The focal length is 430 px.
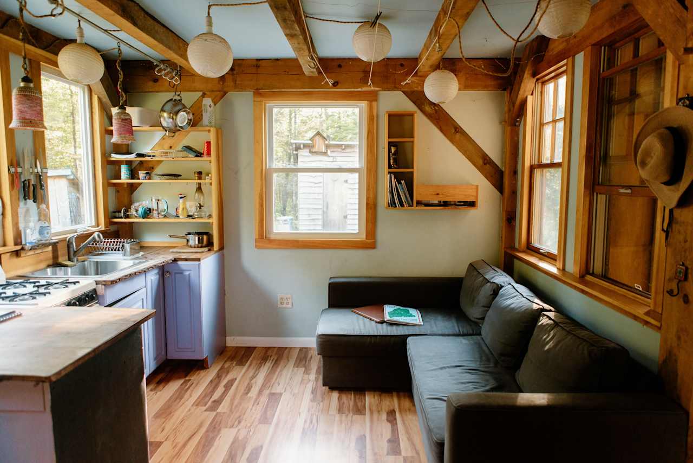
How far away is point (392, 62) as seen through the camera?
11.6ft

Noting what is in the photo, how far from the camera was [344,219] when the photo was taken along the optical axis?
3.81m

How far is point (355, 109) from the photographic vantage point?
3742 mm

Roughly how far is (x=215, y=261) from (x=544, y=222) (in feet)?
8.68

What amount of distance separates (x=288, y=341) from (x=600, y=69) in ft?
10.2

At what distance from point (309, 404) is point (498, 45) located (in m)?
2.91

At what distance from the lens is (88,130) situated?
11.1 feet

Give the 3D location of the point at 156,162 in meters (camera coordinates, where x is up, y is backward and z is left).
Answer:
(0.60, -3.75, 1.68)

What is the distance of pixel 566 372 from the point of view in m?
1.84

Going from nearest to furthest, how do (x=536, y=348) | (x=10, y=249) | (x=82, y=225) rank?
1. (x=536, y=348)
2. (x=10, y=249)
3. (x=82, y=225)

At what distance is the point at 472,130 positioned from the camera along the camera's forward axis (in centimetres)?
364

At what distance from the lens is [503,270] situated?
3.64m

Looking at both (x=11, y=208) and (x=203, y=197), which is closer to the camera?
(x=11, y=208)

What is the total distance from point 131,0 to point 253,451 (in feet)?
8.55

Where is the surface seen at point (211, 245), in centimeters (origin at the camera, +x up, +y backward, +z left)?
(-12, -373, 118)

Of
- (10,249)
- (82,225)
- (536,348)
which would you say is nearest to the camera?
(536,348)

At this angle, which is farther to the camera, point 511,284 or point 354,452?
point 511,284

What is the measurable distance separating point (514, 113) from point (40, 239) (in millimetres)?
3556

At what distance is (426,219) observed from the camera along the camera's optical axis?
3.73 metres

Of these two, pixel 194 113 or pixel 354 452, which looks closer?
pixel 354 452

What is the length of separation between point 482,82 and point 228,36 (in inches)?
80.6

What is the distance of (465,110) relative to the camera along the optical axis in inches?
143

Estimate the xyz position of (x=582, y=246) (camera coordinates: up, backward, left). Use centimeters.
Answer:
(-9, -247, -137)
